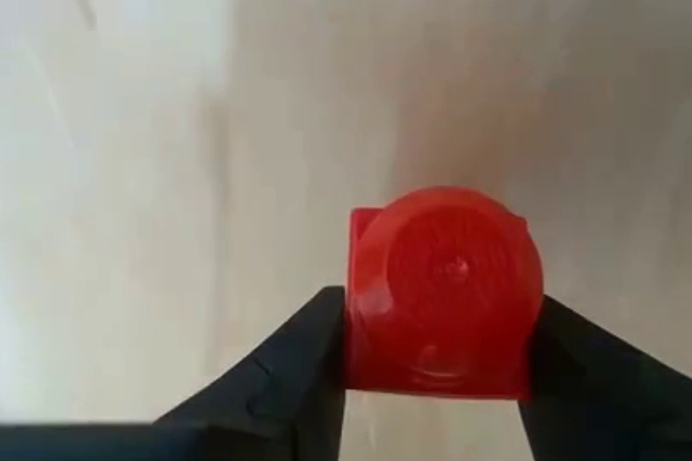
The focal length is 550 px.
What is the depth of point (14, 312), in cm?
18.9
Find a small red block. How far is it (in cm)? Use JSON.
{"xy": [437, 296], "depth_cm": 7.8}
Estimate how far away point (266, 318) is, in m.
0.169
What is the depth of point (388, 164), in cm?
13.3
